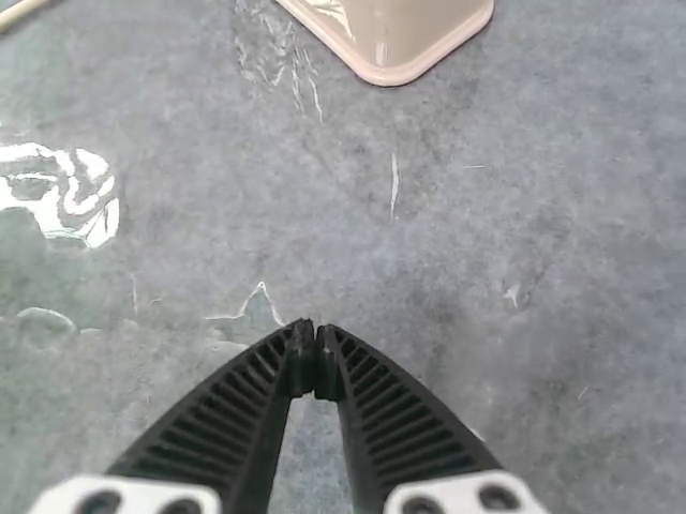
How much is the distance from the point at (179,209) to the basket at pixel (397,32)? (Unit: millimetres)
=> 114 mm
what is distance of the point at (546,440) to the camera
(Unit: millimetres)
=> 152 mm
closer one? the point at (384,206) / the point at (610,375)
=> the point at (610,375)
